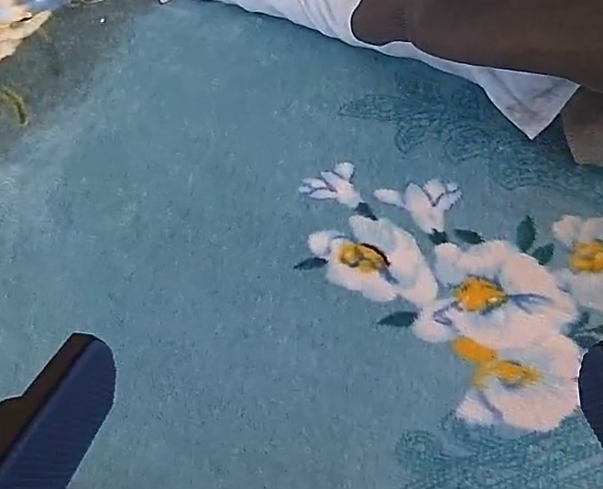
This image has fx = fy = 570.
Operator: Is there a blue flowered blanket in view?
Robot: yes
